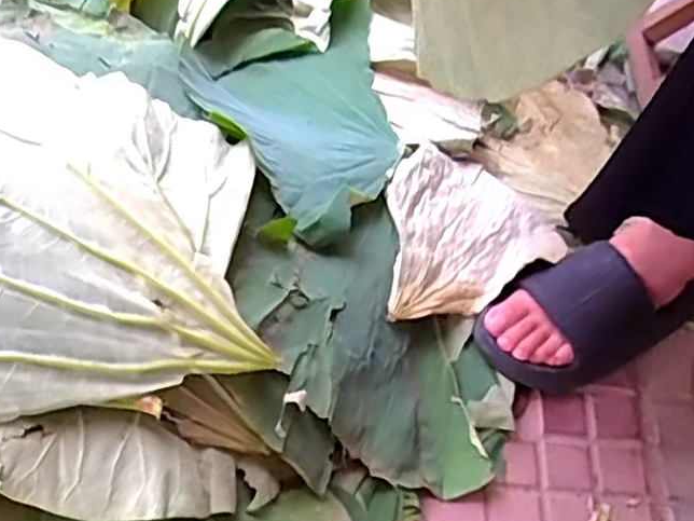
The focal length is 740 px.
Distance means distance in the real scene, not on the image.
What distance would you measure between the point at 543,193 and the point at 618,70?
214 mm

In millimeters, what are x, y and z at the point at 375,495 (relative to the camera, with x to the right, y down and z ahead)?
(24, 195, 609)

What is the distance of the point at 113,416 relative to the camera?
0.453m

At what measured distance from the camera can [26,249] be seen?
0.445 m

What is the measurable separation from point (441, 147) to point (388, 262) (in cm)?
17.6

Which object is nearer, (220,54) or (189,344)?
(189,344)

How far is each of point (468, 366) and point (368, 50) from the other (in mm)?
402

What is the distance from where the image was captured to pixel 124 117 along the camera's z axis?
1.800 ft

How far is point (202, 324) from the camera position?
49.0cm

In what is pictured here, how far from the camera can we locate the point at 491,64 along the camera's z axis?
47.6cm

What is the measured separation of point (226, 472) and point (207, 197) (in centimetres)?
20.3

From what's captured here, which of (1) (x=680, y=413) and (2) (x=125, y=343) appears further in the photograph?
(1) (x=680, y=413)

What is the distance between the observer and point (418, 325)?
68.0cm

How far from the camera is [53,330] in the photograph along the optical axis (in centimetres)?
43.4

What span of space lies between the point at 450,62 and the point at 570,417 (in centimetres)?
35.2

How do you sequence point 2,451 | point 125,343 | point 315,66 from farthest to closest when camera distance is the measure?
point 315,66, point 125,343, point 2,451

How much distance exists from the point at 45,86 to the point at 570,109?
580 millimetres

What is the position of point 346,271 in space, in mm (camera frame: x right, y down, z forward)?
(-1, 10, 646)

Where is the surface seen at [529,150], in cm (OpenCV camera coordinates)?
(20.3, -12.2, 85.0)

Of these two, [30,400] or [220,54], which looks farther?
[220,54]

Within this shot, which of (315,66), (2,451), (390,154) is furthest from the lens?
(315,66)

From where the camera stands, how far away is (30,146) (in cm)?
48.7

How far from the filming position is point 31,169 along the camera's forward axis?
1.554 ft
